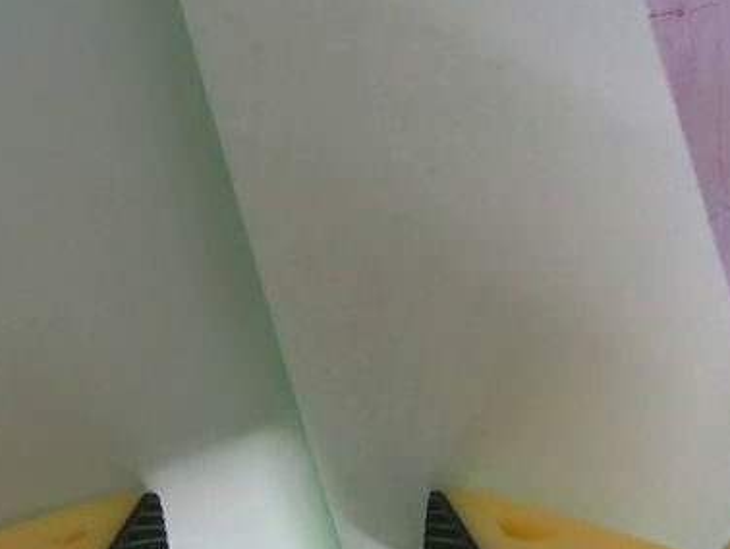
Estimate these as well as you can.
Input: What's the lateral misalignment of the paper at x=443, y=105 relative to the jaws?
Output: 1.9 cm to the right
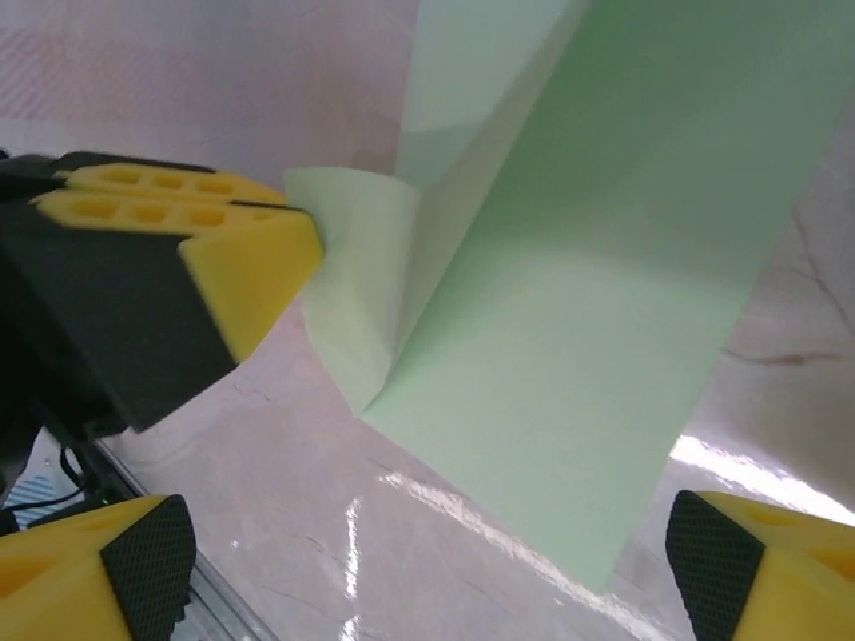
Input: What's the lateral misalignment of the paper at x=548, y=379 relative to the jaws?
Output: 3.1 cm to the right
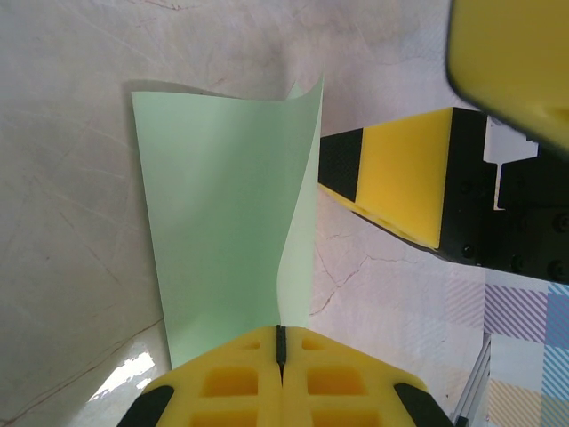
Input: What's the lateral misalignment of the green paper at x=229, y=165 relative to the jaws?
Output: 1.7 cm to the left
